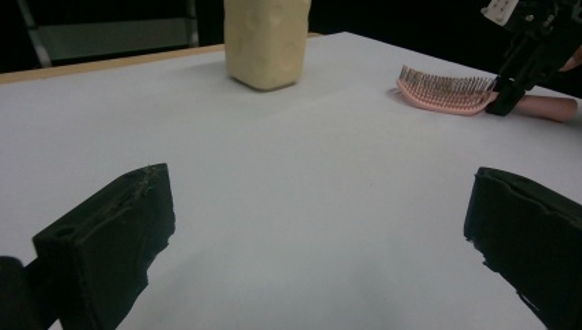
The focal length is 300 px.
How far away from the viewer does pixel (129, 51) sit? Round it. 1.60 m
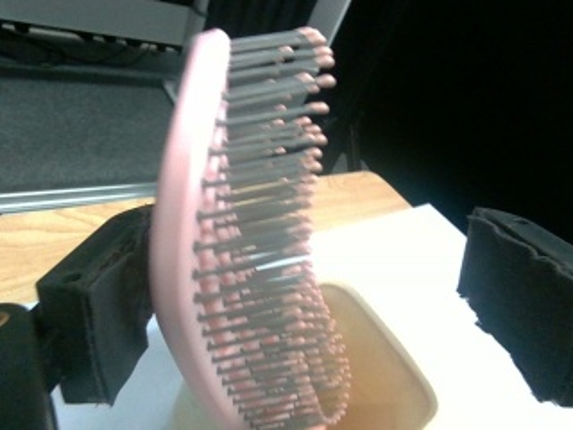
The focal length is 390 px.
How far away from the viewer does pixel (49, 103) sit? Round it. 1.35 m
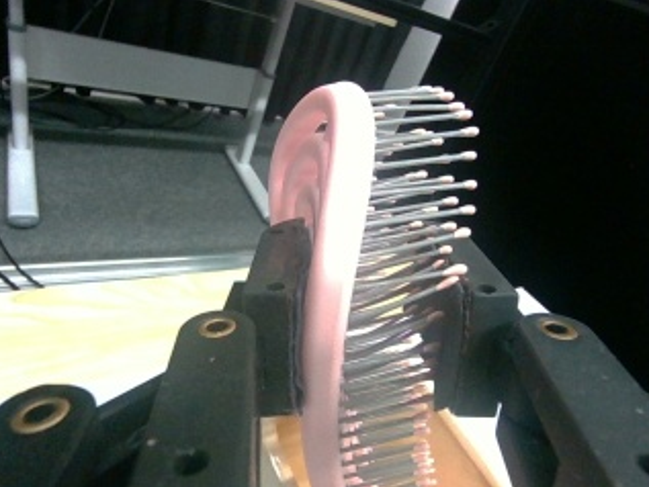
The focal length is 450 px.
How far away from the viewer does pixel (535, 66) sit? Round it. 1.16 m
